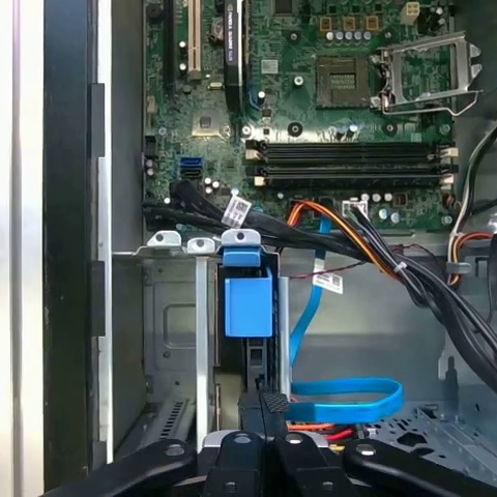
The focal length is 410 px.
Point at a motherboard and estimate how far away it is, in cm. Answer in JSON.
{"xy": [268, 98], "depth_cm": 32.6}
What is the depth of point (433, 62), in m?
0.323
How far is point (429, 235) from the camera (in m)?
0.330
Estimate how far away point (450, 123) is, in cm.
32.1
